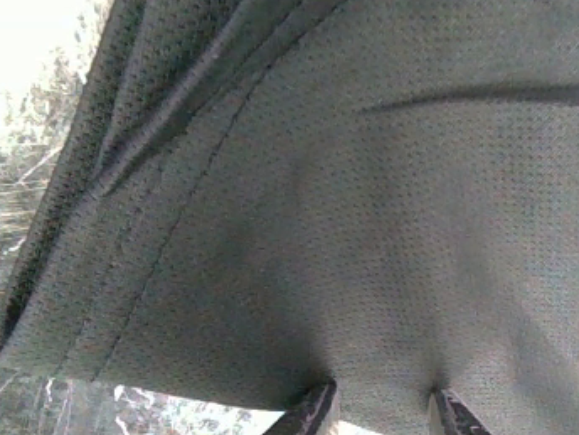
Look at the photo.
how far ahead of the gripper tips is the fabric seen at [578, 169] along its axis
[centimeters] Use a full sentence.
To be level with the fabric, the gripper must still advance 1.9cm.
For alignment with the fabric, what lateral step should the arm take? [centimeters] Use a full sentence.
With respect to the gripper tips, the lateral displacement of the fabric is 3.7cm right.
